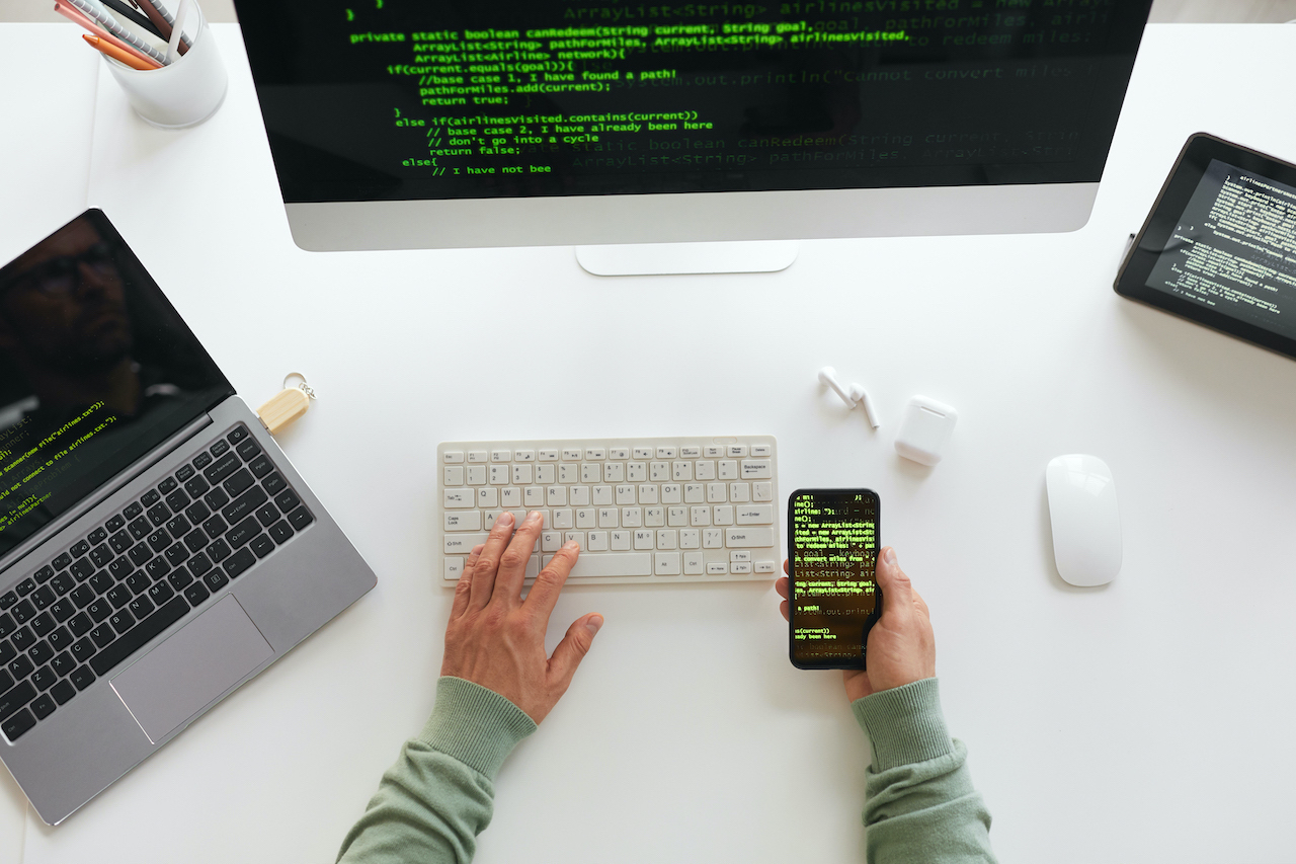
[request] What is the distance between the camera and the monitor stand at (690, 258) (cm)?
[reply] 84.7
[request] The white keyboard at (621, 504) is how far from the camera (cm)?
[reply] 79.9
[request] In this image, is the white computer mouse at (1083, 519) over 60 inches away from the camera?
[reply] no
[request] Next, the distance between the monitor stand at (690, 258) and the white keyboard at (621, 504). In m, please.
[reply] 0.228
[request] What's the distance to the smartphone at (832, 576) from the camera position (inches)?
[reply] 30.5
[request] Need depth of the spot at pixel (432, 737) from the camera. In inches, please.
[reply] 29.5
